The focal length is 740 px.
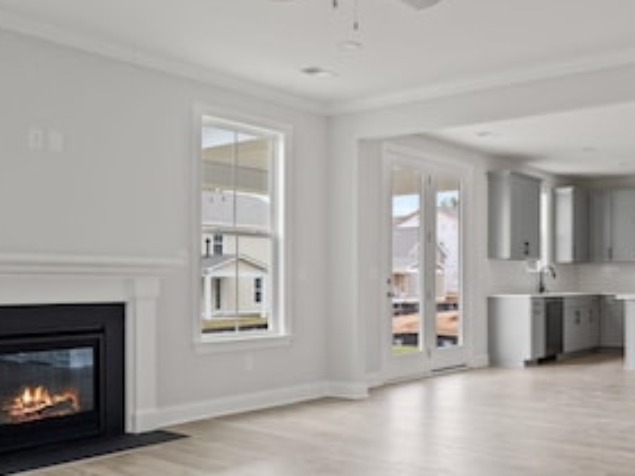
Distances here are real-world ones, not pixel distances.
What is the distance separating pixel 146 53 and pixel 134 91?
0.28 meters

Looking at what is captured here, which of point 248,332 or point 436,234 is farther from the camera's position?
point 436,234

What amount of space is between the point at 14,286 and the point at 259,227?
84.5 inches

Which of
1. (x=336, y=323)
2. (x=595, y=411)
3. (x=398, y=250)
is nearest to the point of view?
(x=595, y=411)

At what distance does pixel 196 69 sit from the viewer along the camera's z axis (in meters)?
5.88

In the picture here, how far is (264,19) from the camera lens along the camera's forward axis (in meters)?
4.74

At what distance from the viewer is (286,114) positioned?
6.66m

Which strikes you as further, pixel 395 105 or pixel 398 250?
pixel 398 250

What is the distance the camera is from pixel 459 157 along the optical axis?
345 inches

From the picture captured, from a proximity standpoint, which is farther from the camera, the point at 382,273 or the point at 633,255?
the point at 633,255

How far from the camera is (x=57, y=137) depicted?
517 centimetres

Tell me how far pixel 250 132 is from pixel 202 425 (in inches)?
96.2

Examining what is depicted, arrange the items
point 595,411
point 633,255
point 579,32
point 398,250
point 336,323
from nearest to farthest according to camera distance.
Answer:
point 579,32, point 595,411, point 336,323, point 398,250, point 633,255

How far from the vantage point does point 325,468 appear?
4220mm

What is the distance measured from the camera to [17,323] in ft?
16.1

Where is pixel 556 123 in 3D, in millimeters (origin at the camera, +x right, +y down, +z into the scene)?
(2432, -1159, 7238)

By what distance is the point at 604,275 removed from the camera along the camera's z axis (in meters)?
11.1

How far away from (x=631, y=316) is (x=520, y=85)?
3994mm

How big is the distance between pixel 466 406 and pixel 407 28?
124 inches

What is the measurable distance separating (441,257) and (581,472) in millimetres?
4872

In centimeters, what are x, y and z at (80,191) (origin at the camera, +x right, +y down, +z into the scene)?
(-153, -30, 526)

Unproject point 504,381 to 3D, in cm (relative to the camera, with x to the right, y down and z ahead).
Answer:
(199, 153, 755)

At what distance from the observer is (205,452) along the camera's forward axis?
4.73 m
